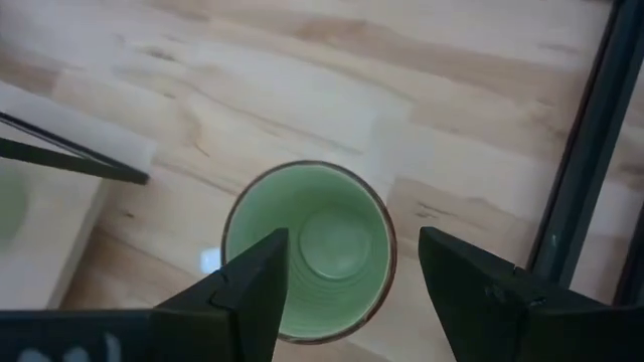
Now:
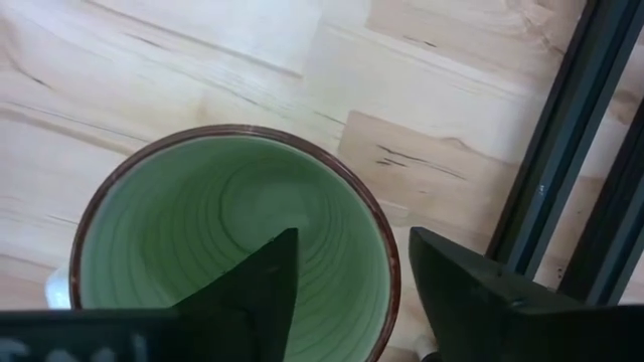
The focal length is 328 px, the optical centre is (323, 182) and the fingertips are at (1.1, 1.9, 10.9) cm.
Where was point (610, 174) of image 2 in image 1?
[634, 236]
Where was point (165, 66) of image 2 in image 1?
[278, 146]
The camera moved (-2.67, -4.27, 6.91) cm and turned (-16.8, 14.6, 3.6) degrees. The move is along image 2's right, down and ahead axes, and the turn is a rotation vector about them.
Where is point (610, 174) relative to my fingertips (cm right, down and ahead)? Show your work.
In image 1: (634, 236)
Lens distortion: small
Corrected for the turn = (634, 236) rotated by (16.8, -14.6, -3.6) degrees = (504, 124)
Shift in x = 504 - 610 = -106 px
Pixels from centre = 504 - 323 = 181 px
Depth = (focal length × move right - pixels from centre × move ahead) / shift = (328 × (-2.67) - 181 × 6.91) / (-106) = (-875.76 - 1250.71) / (-106) = -2126.47 / (-106) = 20.1 cm
Right of the camera ≈ 17.9 cm
Down from the camera ≈ -0.5 cm
From the fingertips = (right, down, depth) - fingertips = (17.9, -0.5, 20.1) - (1.1, 1.9, 10.9) = (16.8, -2.4, 9.2) cm
Between the fingers? no
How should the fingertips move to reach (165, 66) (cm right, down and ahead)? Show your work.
In image 1: (278, 146)
Lens distortion: small
Corrected for the turn = (278, 146) rotated by (16.8, -14.6, -3.6) degrees = (173, 41)
Shift in y = 41 - 66 = -25 px
Pixels from centre = 41 - 182 = -141 px
Depth = (focal length × move down - pixels from centre × move ahead) / shift = (328 × (-4.27) - (-141) × 6.91) / (-25) = (-1400.56 - (-974.31)) / (-25) = -426.25 / (-25) = 17.1 cm
Right of the camera = (x - centre x) × depth / focal length = (165 - 323) × 17.1 / 328 = -8.2 cm
Down from the camera = (y - centre y) × depth / focal length = (66 - 182) × 17.1 / 328 = -6.0 cm
From the fingertips = (right, down, depth) - fingertips = (-8.2, -6.0, 17.1) - (1.1, 1.9, 10.9) = (-9.3, -7.9, 6.2) cm
Between the fingers? no
